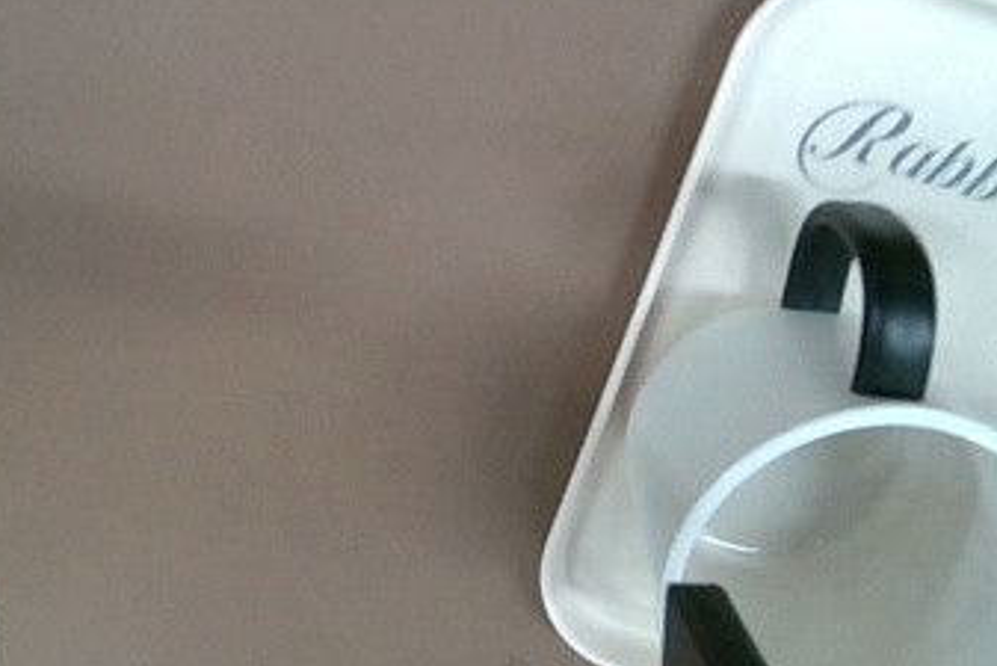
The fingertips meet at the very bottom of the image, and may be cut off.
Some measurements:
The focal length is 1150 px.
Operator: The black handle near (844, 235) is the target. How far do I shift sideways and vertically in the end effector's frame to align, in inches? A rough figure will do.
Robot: Move 5 in right and 2 in up.
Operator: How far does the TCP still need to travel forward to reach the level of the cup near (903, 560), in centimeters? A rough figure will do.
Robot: Still 15 cm.
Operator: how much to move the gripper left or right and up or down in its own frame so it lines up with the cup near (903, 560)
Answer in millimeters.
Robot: Shift 151 mm right and 48 mm down.
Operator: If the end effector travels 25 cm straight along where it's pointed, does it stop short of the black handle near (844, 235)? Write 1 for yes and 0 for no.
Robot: 0
